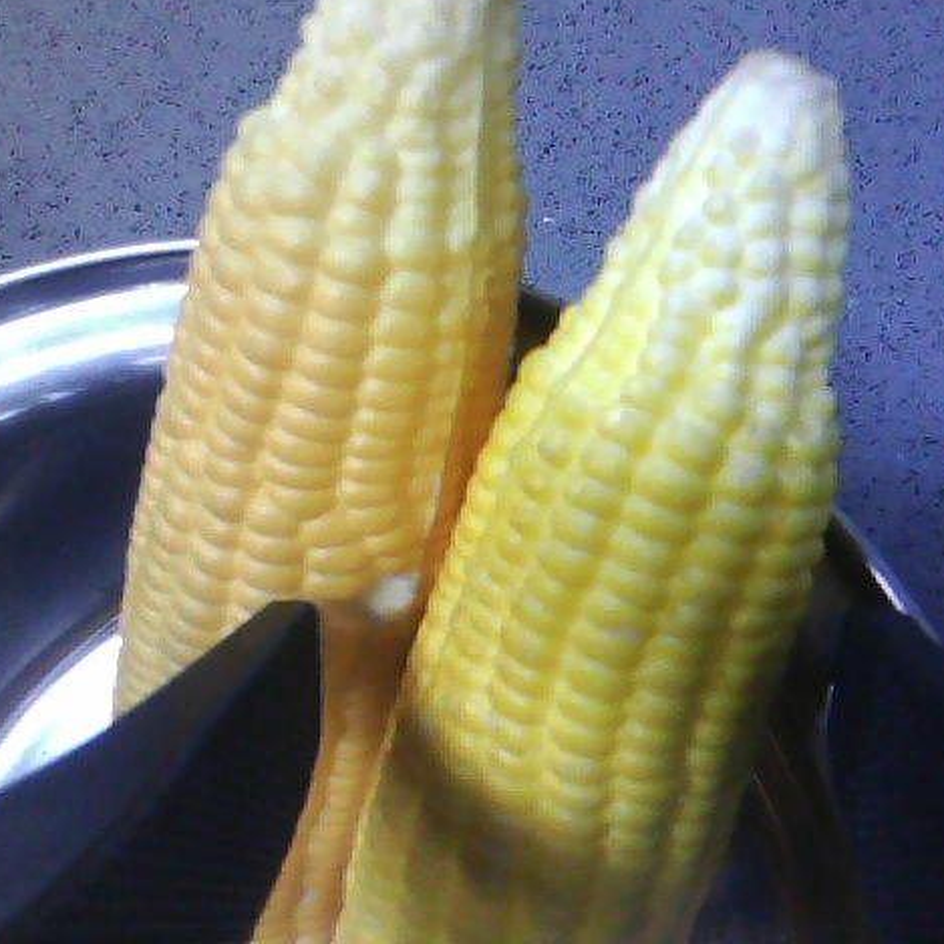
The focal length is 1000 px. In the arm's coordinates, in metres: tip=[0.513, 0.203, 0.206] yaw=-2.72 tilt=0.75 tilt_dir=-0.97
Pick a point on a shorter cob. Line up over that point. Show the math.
Shorter cob: at (639, 562)
Where the gripper would land: (584, 675)
Gap right in the image ≈ 0.008 m
Gap up in the image ≈ 0.008 m
Image right, in the arm's axes = (cos(yaw), sin(yaw)) = (cos(-2.72), sin(-2.72)) = (-0.912, -0.409)
Image up, in the arm's axes = (-sin(yaw), cos(yaw)) = (0.409, -0.912)
Move = gap right × image right + gap up × image up = 0.008 × (-0.912, -0.409) + 0.008 × (0.409, -0.912) = (-0.004, -0.011) m
New position = tip + move = (0.513, 0.203) + (-0.004, -0.011) = (0.509, 0.192) m
Distance to move = √((-0.004)² + (-0.011)²) = 0.012 m
Lined up before moving (within 0.02 m)? 0.012 < 0.02, so yes
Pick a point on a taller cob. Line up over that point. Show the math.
Taller cob: at (347, 363)
Where the gripper would land: (584, 675)
Gap right in the image ≈ -0.024 m
Gap up in the image ≈ 0.030 m
Image right, in the arm's axes = (cos(yaw), sin(yaw)) = (cos(-2.72), sin(-2.72)) = (-0.912, -0.409)
Image up, in the arm's axes = (-sin(yaw), cos(yaw)) = (0.409, -0.912)
Move = gap right × image right + gap up × image up = -0.024 × (-0.912, -0.409) + 0.030 × (0.409, -0.912) = (0.034, -0.018) m
New position = tip + move = (0.513, 0.203) + (0.034, -0.018) = (0.547, 0.185) m
Distance to move = √(0.034² + (-0.018)²) = 0.038 m
Lined up before moving (within 0.02 m)? 0.038 ≥ 0.02, so no
